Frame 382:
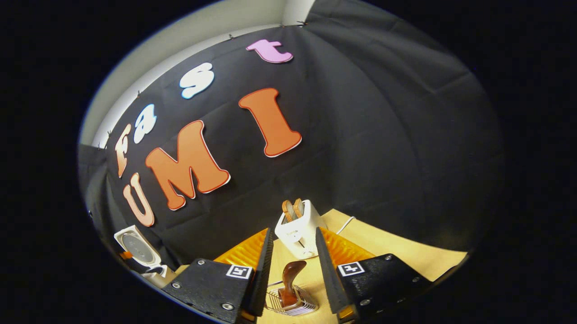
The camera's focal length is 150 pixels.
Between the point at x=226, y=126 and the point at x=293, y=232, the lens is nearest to the point at x=293, y=232.
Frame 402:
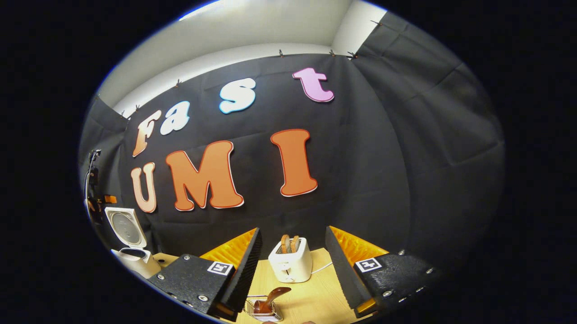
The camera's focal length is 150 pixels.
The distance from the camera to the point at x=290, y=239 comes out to 545 millimetres.
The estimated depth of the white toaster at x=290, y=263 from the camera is 363 millimetres.
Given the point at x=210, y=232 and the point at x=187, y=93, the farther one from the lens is the point at x=187, y=93.
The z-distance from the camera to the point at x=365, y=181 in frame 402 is 600 millimetres.
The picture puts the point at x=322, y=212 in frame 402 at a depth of 618 millimetres.
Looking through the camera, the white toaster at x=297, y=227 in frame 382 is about 362 millimetres away.
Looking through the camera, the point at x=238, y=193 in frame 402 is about 553 millimetres away.
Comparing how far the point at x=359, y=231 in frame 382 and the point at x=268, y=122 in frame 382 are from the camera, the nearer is the point at x=359, y=231 in frame 382.
